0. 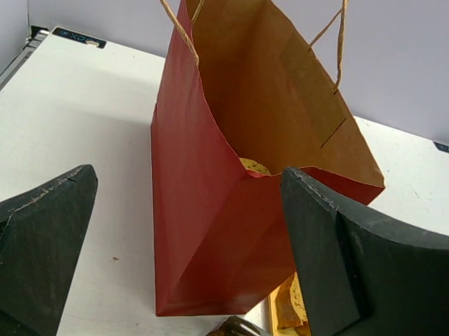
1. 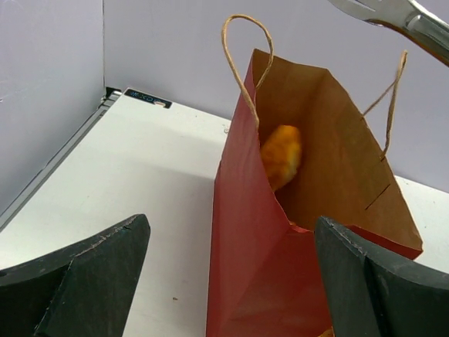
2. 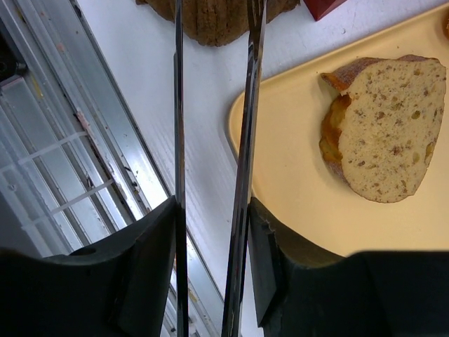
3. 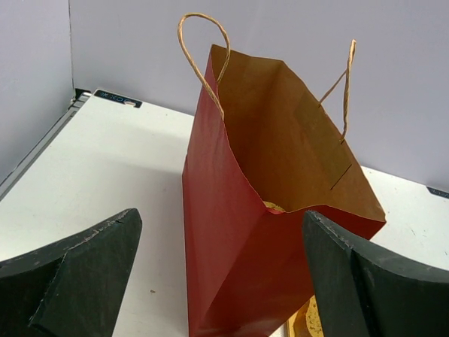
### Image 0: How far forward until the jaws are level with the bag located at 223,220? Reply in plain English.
It's 2.8 centimeters.

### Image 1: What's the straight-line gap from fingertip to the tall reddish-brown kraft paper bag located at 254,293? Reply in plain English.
The gap is 14.2 centimeters.

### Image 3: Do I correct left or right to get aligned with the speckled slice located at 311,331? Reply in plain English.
That's right.

